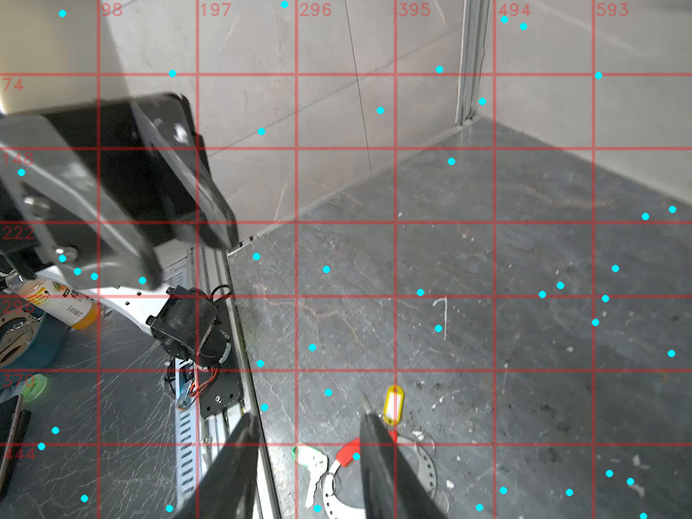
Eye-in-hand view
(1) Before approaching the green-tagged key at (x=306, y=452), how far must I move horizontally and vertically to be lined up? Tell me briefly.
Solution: Go 0 mm right and 301 mm down.
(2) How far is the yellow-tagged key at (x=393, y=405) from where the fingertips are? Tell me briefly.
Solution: About 341 mm from the yellow-tagged key at (x=393, y=405).
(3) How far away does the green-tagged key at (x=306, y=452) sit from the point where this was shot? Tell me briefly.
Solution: Around 386 mm.
